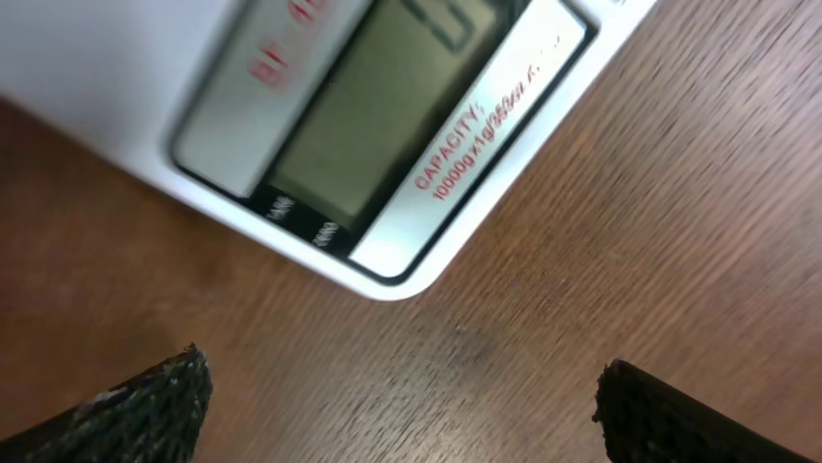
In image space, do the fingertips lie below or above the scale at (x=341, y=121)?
below
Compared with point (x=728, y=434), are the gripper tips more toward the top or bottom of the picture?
top
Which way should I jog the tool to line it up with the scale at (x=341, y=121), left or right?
left
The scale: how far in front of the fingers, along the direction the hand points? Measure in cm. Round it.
about 1 centimeter
